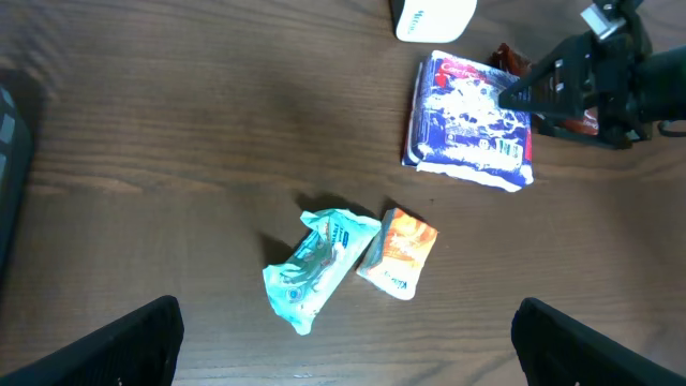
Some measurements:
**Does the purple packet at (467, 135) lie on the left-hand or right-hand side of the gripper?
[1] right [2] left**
1

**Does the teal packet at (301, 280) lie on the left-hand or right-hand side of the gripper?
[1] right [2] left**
2

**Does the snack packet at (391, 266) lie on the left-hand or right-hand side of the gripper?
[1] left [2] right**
2

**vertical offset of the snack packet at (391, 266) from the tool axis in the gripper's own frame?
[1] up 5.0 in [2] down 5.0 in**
2

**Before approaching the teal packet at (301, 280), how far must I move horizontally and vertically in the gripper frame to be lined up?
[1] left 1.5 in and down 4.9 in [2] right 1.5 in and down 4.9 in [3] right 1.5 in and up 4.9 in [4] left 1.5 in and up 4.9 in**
1

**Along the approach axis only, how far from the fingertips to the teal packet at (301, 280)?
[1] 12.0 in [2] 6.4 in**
2

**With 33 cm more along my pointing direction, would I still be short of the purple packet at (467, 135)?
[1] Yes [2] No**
2

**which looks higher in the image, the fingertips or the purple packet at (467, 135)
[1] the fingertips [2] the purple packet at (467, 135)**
2

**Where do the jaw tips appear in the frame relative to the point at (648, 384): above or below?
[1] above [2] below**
1

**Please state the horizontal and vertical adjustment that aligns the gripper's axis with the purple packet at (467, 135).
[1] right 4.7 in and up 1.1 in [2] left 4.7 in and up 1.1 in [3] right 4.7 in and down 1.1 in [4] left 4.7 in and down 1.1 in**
3

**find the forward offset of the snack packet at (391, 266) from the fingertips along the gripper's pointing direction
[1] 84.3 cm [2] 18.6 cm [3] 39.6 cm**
2

